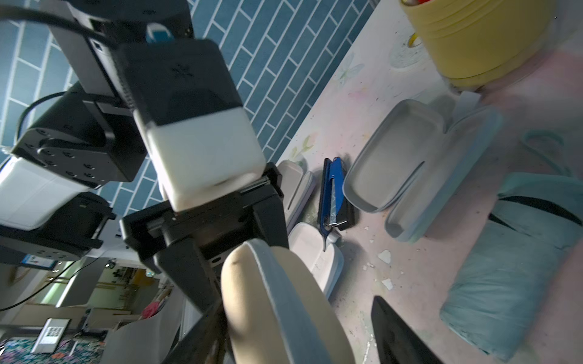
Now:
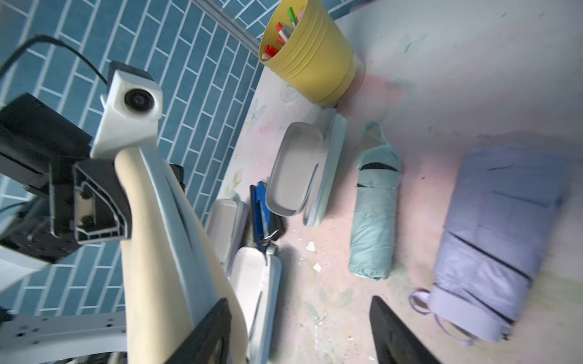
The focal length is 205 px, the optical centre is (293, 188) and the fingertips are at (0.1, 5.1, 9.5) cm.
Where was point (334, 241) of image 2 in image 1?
[420, 266]
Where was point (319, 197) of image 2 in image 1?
[426, 213]
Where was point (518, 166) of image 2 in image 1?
out of view
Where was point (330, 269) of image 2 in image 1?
[406, 295]
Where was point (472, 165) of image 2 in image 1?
out of view
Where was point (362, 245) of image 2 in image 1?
[479, 304]
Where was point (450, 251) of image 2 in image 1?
out of view
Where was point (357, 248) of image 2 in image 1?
[468, 303]
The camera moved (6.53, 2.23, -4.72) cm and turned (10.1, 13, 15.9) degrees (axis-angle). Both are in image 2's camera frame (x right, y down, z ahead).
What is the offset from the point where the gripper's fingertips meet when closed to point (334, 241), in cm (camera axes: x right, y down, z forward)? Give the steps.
In image 1: (420, 266)
Lens distortion: small
Without the rotation = (420, 266) rotated by (-10.1, -13, -15.9) degrees = (389, 267)
Disparity in x = 389 - 334 = 55 px
Pixels from centre = 389 - 293 = 96 px
Depth = (focal length · move right - pixels from centre · move ahead) / disparity = (205 · 6.53 - 96 · (-4.72)) / 55 = (1338.65 - (-453.12)) / 55 = 1791.77 / 55 = 32.6 cm
Right of the camera ≈ 6.4 cm
Down from the camera ≈ 7.9 cm
From the fingertips = (right, down, depth) - fingertips = (6.4, 7.9, 32.6) - (0.1, 5.1, 9.5) = (6.3, 2.8, 23.1) cm
Between the fingers? no
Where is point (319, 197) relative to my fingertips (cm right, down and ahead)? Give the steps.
In image 1: (426, 213)
Lens distortion: small
Without the rotation = (426, 213) rotated by (-10.1, -13, -15.9) degrees = (376, 217)
Disparity in x = 376 - 319 = 57 px
Pixels from centre = 376 - 293 = 83 px
Depth = (focal length · move right - pixels from centre · move ahead) / disparity = (205 · 6.53 - 83 · (-4.72)) / 57 = (1338.65 - (-391.76)) / 57 = 1730.41 / 57 = 30.4 cm
Right of the camera = (x - centre x) · depth / focal length = (319 - 293) · 30.4 / 205 = 3.9 cm
Down from the camera = (y - centre y) · depth / focal length = (197 - 188) · 30.4 / 205 = 1.3 cm
From the fingertips = (right, down, depth) - fingertips = (3.9, 1.3, 30.4) - (0.1, 5.1, 9.5) = (3.8, -3.8, 20.9) cm
Between the fingers? no
